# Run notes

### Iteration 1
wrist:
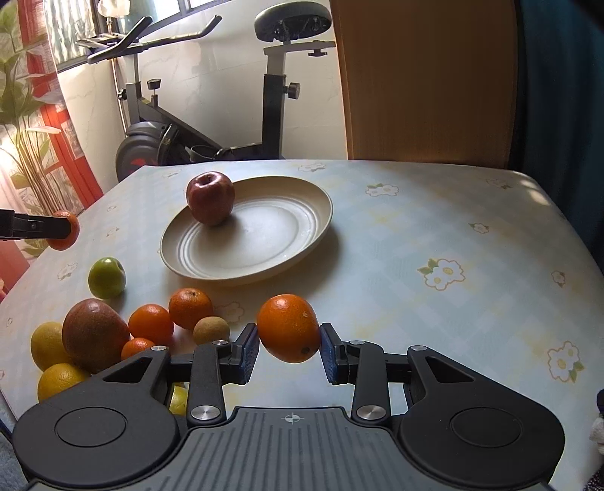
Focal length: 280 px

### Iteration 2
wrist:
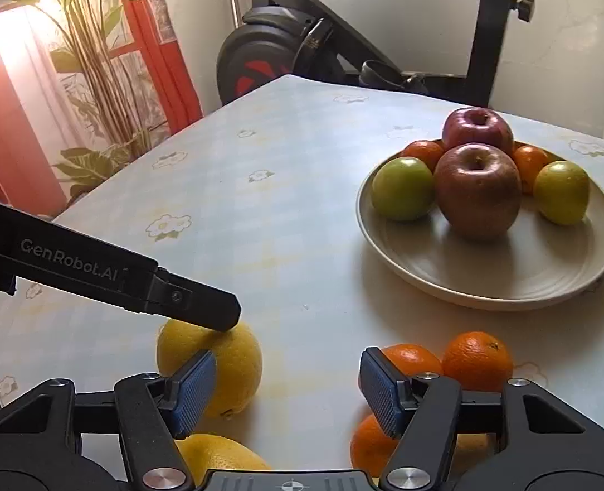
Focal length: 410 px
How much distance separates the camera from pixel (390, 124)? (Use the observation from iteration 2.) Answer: 45 cm
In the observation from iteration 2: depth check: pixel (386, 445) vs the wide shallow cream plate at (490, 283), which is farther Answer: The wide shallow cream plate at (490, 283)
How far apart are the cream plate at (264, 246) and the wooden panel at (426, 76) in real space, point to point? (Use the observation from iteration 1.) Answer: 38 cm
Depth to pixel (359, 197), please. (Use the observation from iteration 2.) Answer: 30 cm
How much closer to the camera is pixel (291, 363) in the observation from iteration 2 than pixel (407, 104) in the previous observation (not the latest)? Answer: 15 cm
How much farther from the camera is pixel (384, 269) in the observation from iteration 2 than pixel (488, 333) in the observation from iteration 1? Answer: 10 cm
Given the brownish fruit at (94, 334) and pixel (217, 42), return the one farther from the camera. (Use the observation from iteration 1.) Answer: Pixel (217, 42)
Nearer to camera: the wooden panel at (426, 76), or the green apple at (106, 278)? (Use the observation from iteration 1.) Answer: The green apple
